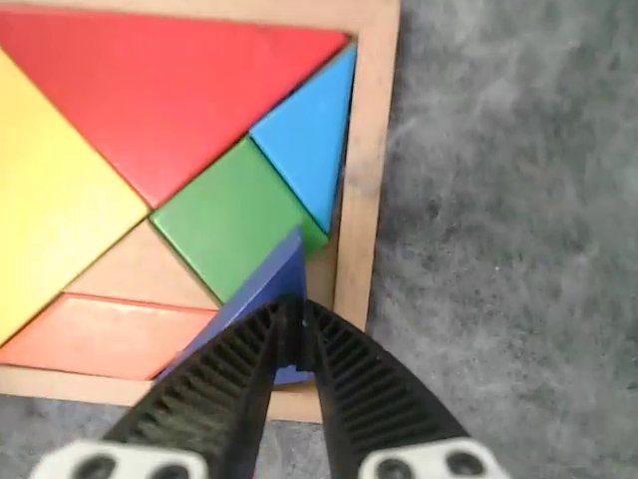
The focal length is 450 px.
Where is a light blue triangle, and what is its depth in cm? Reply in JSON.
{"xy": [304, 140], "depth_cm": 11.9}
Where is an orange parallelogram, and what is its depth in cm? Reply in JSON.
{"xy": [100, 334], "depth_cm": 13.5}
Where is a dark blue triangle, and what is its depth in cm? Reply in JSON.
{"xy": [264, 294], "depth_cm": 11.7}
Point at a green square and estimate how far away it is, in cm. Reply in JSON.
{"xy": [224, 220], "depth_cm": 12.4}
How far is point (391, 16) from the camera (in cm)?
11.1
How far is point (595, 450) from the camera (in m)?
0.15
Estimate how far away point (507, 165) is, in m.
0.13
